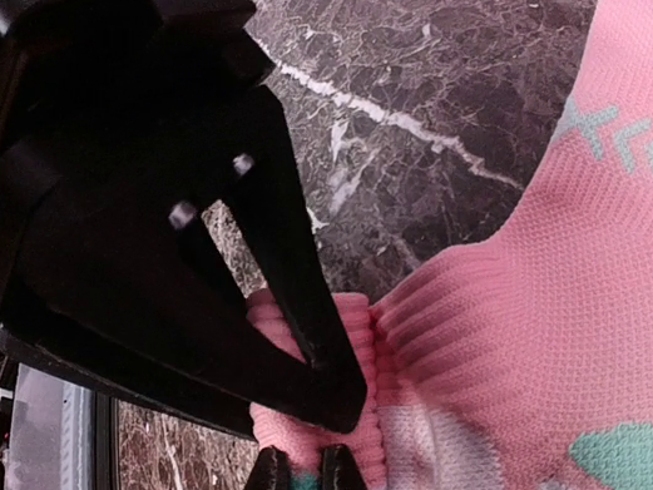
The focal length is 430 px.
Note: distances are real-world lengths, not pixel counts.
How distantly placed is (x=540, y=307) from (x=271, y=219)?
6.0 cm

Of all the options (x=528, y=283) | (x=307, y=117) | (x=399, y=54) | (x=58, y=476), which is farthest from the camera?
(x=58, y=476)

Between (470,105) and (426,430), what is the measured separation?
94 millimetres

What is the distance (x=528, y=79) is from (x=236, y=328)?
0.344 ft

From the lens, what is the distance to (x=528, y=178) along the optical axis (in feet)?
0.33

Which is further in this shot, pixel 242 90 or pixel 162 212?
pixel 242 90

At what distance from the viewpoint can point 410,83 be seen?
0.15 m

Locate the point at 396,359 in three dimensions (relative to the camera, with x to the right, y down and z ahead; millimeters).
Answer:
(17, 27, 98)

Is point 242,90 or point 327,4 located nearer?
point 242,90

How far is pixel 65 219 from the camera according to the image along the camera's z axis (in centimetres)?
4.8

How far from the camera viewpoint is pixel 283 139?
0.10 m

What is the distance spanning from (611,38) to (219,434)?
18.1 cm

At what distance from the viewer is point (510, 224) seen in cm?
9.3

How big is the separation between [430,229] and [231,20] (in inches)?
3.03

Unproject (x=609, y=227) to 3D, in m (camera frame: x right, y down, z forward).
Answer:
(0.058, -0.004, 0.074)

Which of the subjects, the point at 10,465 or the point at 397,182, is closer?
the point at 397,182

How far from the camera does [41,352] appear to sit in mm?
72

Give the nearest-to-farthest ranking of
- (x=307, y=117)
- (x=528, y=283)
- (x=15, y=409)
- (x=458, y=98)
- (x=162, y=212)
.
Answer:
(x=162, y=212) → (x=528, y=283) → (x=458, y=98) → (x=307, y=117) → (x=15, y=409)

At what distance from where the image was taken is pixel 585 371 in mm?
64

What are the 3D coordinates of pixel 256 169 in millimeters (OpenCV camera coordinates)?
(-15, -17, 93)

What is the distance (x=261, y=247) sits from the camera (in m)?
0.10

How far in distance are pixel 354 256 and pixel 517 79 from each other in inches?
2.96

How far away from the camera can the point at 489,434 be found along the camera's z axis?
2.77 inches
